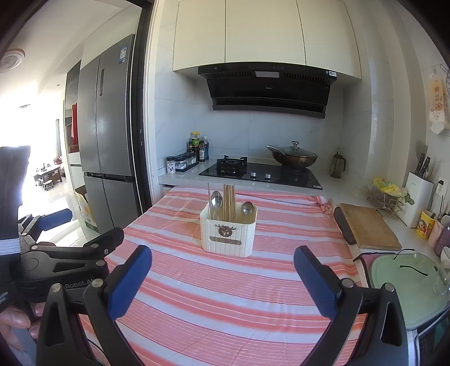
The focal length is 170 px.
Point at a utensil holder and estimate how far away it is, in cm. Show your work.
Position in the image: (225, 238)
Edges: (200, 224), (254, 231)
Apparent span = √((254 − 200)² + (231 − 224)²) = 54 px
Actual span ≈ 15.7 cm
Depth = focal length × actual span / apparent span = 170 × 15.7 / 54 = 49.4 cm
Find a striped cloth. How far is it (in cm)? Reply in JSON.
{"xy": [200, 308], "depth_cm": 34.3}
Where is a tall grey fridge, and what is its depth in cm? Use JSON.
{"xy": [103, 84], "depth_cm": 87.8}
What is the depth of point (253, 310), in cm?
33.5
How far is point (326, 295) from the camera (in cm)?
6.8
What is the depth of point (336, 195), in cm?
80.8
